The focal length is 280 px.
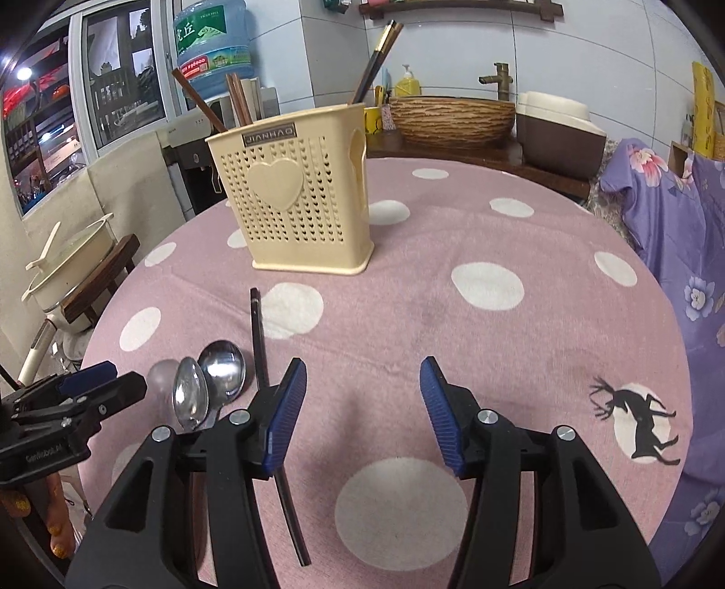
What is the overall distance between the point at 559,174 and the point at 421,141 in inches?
14.67

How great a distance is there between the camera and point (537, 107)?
0.40 m

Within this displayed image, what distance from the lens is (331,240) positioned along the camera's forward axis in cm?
25.1

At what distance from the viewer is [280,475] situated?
0.13m

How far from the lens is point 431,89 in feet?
2.78

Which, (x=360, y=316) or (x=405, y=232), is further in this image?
(x=405, y=232)

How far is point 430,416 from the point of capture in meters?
0.10

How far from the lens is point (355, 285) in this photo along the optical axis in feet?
0.84

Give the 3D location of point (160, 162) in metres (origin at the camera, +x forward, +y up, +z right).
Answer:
(0.741, 0.479, -0.746)

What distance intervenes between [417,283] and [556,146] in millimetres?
505

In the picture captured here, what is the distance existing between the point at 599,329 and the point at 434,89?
105.1 cm

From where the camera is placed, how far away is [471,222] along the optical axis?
32.5 cm

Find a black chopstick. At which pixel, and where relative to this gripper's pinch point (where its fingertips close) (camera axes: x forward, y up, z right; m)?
(259, 335), offset (0.085, 0.002, -0.085)

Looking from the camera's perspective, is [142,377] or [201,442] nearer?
[201,442]

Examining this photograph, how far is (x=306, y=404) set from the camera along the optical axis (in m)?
0.17

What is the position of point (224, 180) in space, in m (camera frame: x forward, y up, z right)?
(0.227, 0.107, -0.132)

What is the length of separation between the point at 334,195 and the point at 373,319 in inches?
4.18

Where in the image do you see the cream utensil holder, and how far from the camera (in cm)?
(295, 200), 22.6 cm

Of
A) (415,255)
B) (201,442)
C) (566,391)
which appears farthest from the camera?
(415,255)

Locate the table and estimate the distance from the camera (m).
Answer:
[453, 236], 0.303 m
